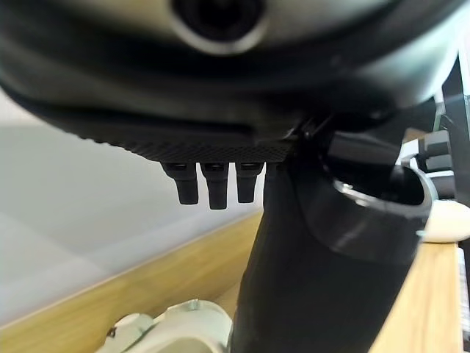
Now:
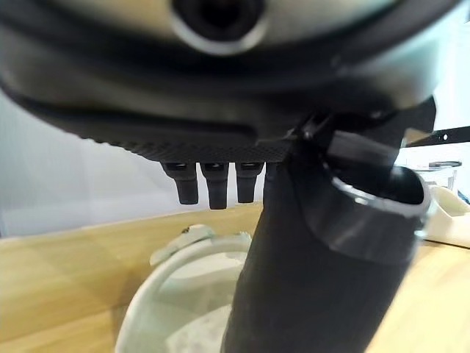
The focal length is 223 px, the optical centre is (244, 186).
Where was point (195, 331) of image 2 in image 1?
out of view
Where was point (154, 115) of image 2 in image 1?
on the gripper
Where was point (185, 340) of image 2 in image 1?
out of view
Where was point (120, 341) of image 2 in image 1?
out of view
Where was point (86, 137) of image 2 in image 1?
on the gripper
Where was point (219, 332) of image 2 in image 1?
out of view
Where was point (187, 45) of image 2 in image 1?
on the gripper
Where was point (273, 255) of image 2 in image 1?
on the gripper
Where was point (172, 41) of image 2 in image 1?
on the gripper
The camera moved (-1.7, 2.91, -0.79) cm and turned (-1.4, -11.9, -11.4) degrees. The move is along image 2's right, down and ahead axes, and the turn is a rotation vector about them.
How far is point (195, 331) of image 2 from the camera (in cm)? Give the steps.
Match in image 1: out of view, so can't triangulate
Depth ≈ 14.7 cm
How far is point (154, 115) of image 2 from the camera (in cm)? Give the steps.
Match in image 1: it moves with the camera, so can't triangulate
Depth ≈ 5.6 cm
